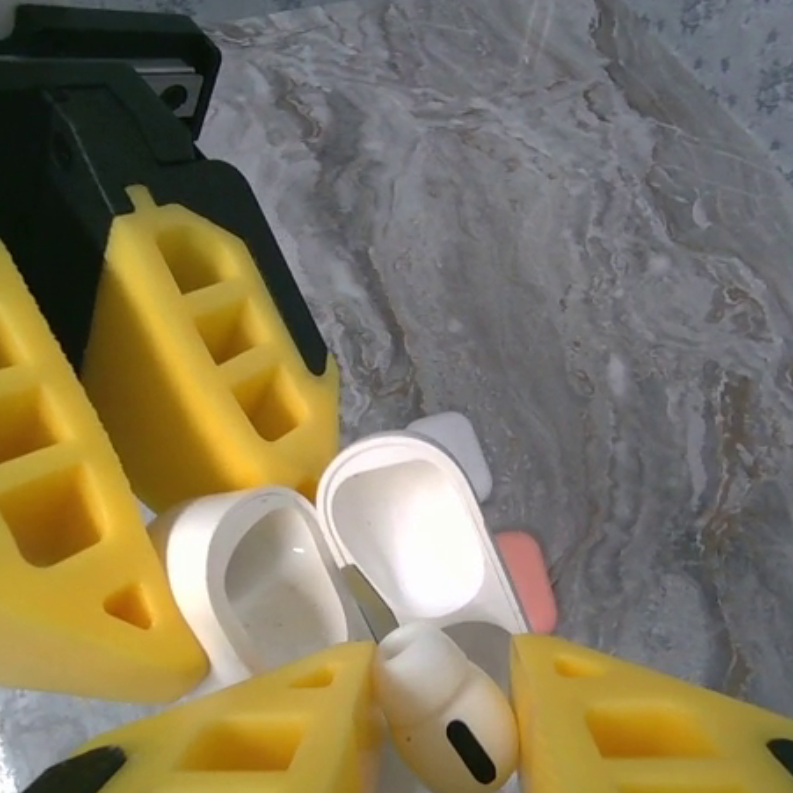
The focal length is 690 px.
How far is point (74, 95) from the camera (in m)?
0.10
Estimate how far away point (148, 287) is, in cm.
9.9
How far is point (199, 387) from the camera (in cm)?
10.0
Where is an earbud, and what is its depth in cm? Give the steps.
Position in the image: (452, 721)
Edge pixels: (380, 644), (504, 783)
Size in the image = √((504 − 380)² + (783 − 644)²) = 186 px
True size ≈ 2.2 cm
Depth = focal length × true size / size in the image = 690 × 2.2 / 186 = 8.2 cm
